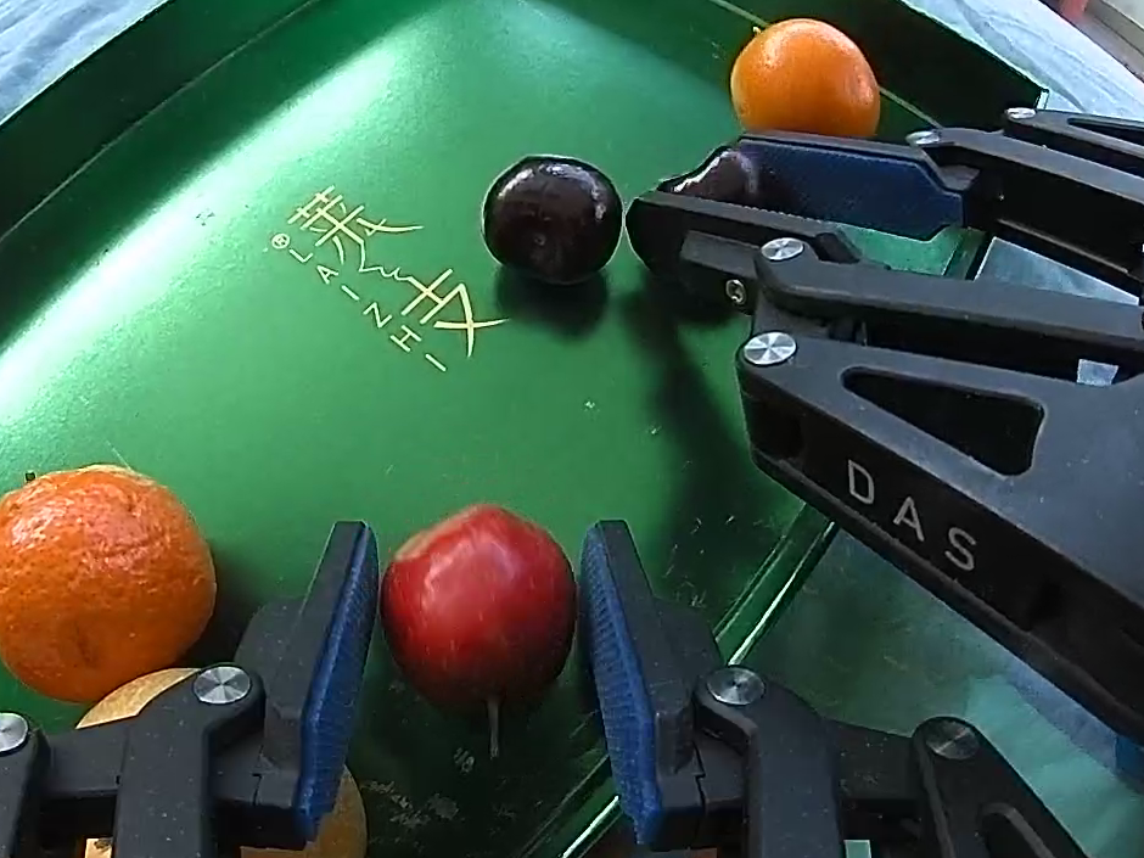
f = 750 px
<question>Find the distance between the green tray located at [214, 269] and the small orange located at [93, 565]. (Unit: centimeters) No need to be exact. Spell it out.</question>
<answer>Nine centimetres.</answer>
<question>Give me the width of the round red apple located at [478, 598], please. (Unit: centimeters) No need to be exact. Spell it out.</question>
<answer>Three centimetres.</answer>
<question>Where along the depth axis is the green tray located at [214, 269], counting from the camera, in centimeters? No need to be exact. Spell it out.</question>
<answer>Eighteen centimetres.</answer>
